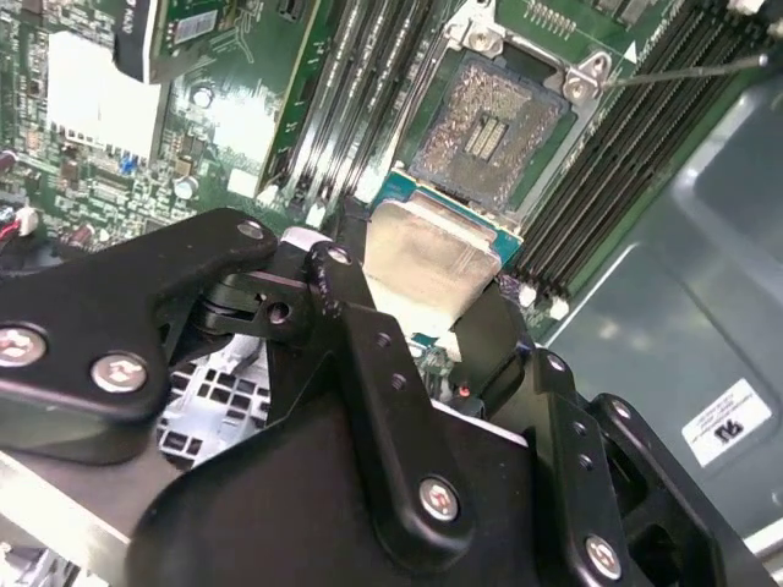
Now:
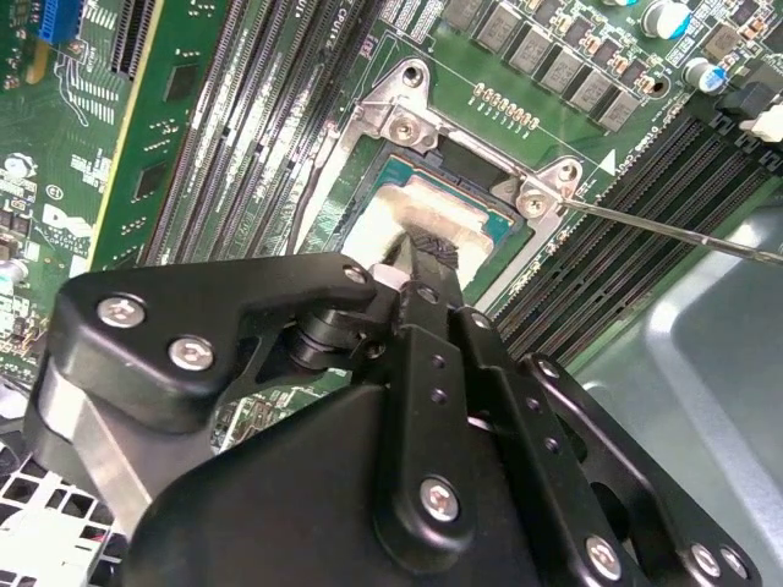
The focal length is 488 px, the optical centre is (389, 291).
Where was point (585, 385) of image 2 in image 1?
[627, 250]
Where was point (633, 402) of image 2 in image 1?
[666, 245]
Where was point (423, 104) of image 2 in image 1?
[492, 19]
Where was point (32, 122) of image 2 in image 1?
[215, 64]
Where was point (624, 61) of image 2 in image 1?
out of view
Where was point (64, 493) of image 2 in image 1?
[208, 386]
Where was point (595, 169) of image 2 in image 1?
[621, 59]
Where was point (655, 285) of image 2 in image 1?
[675, 152]
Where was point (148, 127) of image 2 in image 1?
[313, 45]
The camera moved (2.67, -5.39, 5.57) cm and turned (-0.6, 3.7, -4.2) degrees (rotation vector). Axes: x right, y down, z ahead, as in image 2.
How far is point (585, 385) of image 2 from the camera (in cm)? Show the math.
Same point in image 1: (627, 250)
Lens distortion: small
With the camera's turn undone = (627, 250) rotated by (0.6, -3.7, 4.2) degrees = (592, 262)
Disparity in y = 262 - 385 = -123 px
Pixels from centre = 262 - 291 = -29 px
Depth = (focal length * move down - pixels from centre * move ahead) / disparity = (488 * (-5.39) - (-29) * 5.57) / (-123) = (-2630.32 - (-161.53)) / (-123) = -2468.79 / (-123) = 20.1 cm
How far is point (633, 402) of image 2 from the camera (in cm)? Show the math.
Same point in image 1: (666, 245)
Lens distortion: small
With the camera's turn undone = (666, 245) rotated by (0.6, -3.7, 4.2) degrees = (629, 260)
Disparity in y = 260 - 402 = -142 px
Pixels from centre = 260 - 291 = -31 px
Depth = (focal length * move down - pixels from centre * move ahead) / disparity = (488 * (-5.39) - (-31) * 5.57) / (-142) = (-2630.32 - (-172.67)) / (-142) = -2457.65 / (-142) = 17.3 cm
